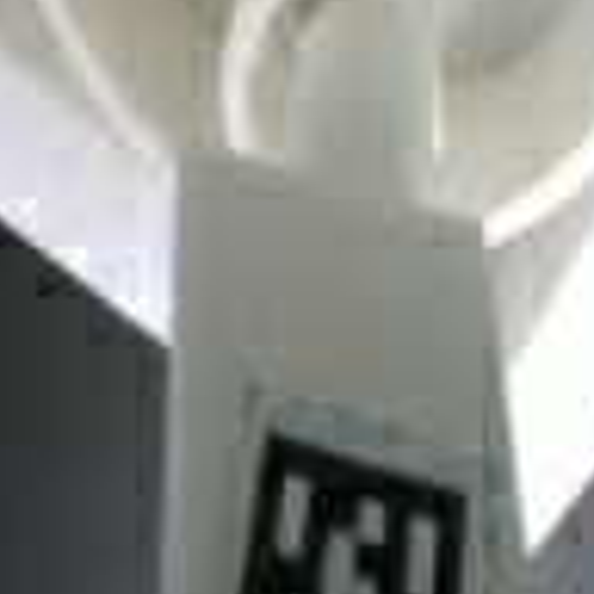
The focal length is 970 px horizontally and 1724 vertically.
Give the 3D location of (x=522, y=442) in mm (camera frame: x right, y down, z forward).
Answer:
(38, 14, 165)

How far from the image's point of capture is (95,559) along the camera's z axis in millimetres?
250

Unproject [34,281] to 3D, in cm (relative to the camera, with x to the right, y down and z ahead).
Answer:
(-5.7, -0.2, 21.1)

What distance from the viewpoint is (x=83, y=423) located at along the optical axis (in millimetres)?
228

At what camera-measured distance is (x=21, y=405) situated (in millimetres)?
228

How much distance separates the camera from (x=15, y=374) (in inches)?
8.82

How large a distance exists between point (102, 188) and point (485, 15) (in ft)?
0.206

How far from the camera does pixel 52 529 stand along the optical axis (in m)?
0.247

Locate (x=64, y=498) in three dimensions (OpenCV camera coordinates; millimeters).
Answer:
(-57, 28, 241)

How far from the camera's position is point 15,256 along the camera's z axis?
8.22 inches

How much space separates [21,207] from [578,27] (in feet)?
0.293

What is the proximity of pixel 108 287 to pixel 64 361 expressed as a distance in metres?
0.060

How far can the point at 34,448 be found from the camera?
0.769 ft

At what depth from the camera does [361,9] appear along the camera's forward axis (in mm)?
125

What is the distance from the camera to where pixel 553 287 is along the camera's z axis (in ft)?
0.494
